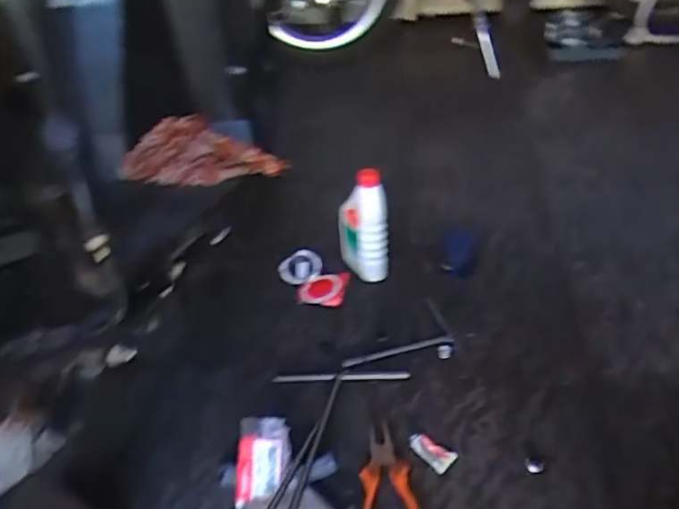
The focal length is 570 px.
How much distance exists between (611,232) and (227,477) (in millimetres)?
835

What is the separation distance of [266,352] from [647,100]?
123.3 centimetres

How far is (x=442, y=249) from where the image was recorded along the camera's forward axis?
1.009m

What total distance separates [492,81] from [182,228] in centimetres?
117.8

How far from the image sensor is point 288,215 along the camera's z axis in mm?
1146

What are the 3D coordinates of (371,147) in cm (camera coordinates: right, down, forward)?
(8.4, -27.9, 147.1)

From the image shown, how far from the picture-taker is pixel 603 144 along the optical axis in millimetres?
1374

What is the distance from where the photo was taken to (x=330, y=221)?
1207 millimetres

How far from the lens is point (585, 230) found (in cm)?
106.4

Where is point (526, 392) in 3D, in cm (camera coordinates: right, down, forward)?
(25.0, 18.4, 75.7)

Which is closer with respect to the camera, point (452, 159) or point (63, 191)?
point (63, 191)

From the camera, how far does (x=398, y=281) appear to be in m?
0.939

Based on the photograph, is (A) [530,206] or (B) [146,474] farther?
(A) [530,206]

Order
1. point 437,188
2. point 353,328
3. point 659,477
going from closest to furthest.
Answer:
point 659,477 → point 353,328 → point 437,188

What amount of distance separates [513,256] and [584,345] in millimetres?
225

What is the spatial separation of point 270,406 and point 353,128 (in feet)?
2.822

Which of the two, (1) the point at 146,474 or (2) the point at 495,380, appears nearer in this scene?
(1) the point at 146,474

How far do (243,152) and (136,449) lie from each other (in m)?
0.417

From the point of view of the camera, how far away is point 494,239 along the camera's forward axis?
1022mm

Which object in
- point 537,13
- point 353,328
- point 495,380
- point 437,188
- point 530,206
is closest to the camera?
point 495,380

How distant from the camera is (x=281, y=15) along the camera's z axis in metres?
1.892

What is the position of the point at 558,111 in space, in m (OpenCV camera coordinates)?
(0.599, -0.389, 1.552)

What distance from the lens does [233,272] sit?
3.336ft
